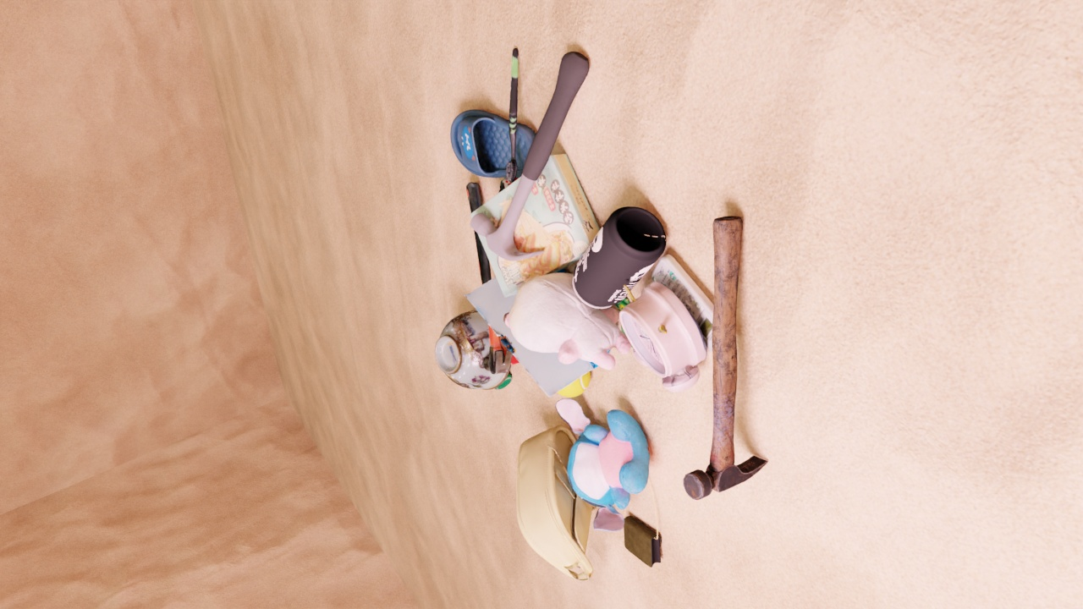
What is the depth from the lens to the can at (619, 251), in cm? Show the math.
Edges: (654, 215), (580, 299)
True span across the line of sight ~ 14.6 cm
Apparent span = sqrt((654 - 580)**2 + (299 - 215)**2) = 112 px
Focal length ~ 780 px
Depth = focal length * true span / apparent span = 780 * 14.6 / 112 = 101.7 cm
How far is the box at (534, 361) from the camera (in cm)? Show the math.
Edges: (470, 292), (572, 382)
True span across the line of sight ~ 21.0 cm
Apparent span = sqrt((572 - 470)**2 + (382 - 292)**2) = 136 px
Depth = focal length * true span / apparent span = 780 * 21.0 / 136 = 120.4 cm
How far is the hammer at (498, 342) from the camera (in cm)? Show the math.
Edges: (478, 182), (499, 372)
True span across the line of sight ~ 32.9 cm
Apparent span = sqrt((499 - 478)**2 + (372 - 182)**2) = 191 px
Depth = focal length * true span / apparent span = 780 * 32.9 / 191 = 134.4 cm
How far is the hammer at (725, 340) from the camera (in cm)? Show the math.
Edges: (740, 217), (708, 495)
True span across the line of sight ~ 32.6 cm
Apparent span = sqrt((740 - 708)**2 + (495 - 217)**2) = 280 px
Depth = focal length * true span / apparent span = 780 * 32.6 / 280 = 90.8 cm
